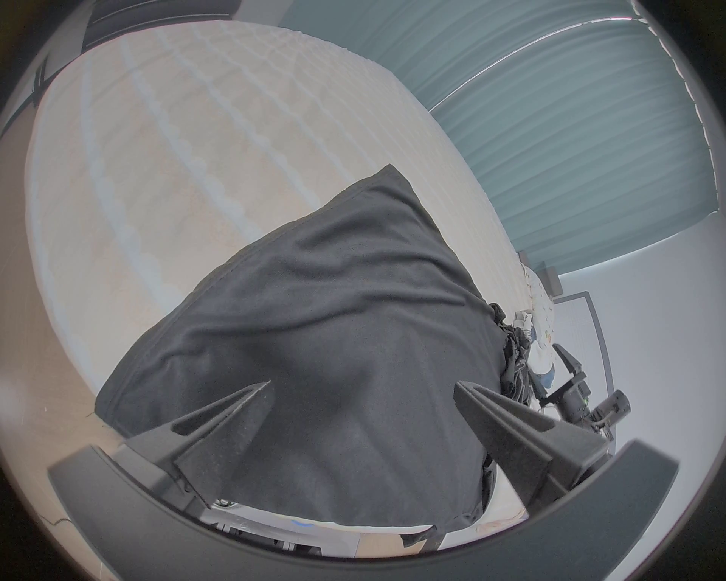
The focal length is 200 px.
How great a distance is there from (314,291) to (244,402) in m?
0.097

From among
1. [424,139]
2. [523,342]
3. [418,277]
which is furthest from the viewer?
[424,139]

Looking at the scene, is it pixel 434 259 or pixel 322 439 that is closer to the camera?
pixel 322 439

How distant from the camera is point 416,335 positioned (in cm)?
22.1

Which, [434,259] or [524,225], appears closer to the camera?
[434,259]

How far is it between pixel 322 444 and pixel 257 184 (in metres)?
0.221

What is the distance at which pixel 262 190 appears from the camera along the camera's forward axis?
0.151 metres

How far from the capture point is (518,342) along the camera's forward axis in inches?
18.36

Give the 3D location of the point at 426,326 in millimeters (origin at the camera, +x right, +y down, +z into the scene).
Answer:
(80, 46, 238)

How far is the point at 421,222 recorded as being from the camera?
0.293 m

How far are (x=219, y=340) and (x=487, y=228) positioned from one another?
0.869 m

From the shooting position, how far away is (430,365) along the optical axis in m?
0.225

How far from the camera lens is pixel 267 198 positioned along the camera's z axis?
15.2 centimetres

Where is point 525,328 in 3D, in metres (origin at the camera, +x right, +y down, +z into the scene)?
(0.534, 0.125, 0.524)

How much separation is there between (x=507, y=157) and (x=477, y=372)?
149.0cm

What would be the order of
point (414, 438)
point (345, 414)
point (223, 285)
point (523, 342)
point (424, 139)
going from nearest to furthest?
point (223, 285) → point (345, 414) → point (414, 438) → point (523, 342) → point (424, 139)

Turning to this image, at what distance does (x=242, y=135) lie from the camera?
148 millimetres

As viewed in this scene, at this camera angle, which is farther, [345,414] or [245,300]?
[345,414]

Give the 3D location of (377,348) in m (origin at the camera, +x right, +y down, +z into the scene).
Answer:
(0.015, 0.055, 0.181)

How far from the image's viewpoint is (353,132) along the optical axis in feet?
0.871

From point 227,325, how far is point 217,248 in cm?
5.6

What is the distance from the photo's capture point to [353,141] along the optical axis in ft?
0.845

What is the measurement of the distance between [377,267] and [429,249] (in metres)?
0.113
